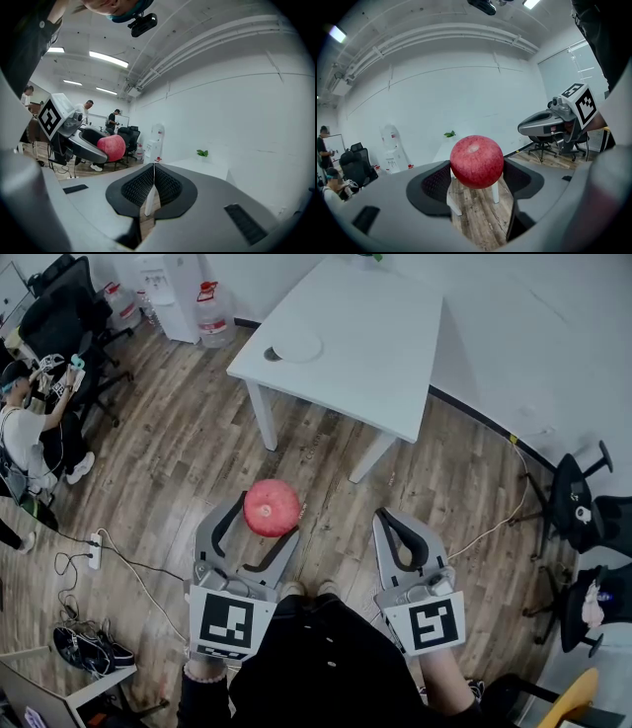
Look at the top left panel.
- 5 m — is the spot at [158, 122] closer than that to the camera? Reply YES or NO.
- YES
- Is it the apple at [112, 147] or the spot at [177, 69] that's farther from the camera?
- the spot at [177, 69]
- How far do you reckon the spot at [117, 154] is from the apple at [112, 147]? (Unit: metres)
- 0.02 m
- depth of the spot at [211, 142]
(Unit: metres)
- 0.99 m
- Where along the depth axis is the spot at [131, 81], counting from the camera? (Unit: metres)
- 3.19 m
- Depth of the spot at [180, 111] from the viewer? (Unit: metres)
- 1.59 m
